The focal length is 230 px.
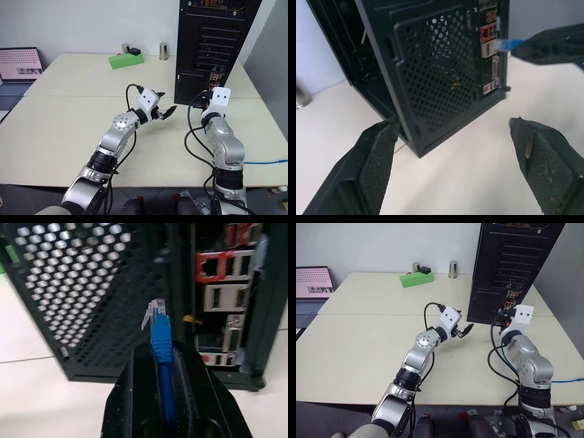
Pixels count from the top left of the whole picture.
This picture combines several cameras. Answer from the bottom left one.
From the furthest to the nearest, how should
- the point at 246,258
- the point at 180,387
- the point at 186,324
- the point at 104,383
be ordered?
1. the point at 104,383
2. the point at 186,324
3. the point at 246,258
4. the point at 180,387

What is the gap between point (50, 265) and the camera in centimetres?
15.3

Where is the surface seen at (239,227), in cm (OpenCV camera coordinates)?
(5.2, -5.6, 12.5)

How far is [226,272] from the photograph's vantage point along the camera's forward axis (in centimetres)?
14.3

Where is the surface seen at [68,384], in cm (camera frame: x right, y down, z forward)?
(-8.0, 5.7, 24.4)

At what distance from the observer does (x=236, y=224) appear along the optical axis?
124 mm

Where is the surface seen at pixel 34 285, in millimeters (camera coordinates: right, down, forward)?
(-80, -33, 165)

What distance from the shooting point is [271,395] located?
0.202 meters

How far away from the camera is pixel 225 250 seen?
134 millimetres

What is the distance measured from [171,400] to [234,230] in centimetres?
10.3

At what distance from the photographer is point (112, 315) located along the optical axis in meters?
0.176

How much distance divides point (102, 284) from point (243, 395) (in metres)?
0.155

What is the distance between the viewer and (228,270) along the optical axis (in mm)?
142

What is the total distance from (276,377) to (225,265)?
13.2cm

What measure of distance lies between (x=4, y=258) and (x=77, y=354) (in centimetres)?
9.9

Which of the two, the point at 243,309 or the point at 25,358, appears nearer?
the point at 243,309

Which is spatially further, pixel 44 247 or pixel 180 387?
pixel 44 247

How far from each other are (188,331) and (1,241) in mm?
143

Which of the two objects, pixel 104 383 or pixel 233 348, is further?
pixel 104 383

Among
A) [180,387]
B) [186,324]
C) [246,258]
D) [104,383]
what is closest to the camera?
[180,387]

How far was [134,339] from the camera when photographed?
19.1 centimetres

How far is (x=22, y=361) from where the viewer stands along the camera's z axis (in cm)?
27.7

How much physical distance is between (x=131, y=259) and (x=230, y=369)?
12.7 cm
